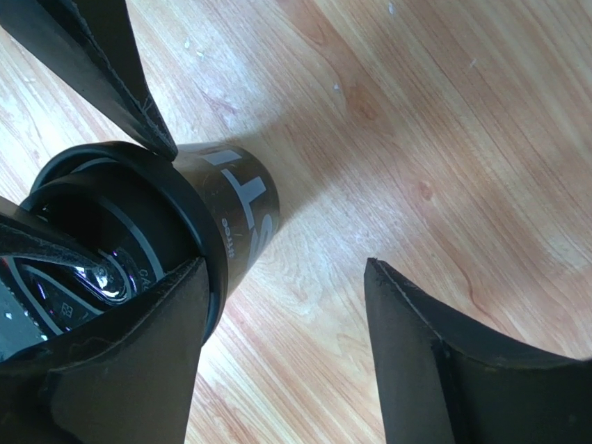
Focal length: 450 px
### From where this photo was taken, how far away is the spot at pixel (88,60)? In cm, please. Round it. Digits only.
11

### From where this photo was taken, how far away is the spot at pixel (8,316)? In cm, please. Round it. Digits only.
35

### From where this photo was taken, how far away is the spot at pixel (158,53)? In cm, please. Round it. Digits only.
24

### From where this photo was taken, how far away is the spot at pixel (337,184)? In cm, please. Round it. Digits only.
23

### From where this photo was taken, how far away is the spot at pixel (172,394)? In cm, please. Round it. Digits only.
11

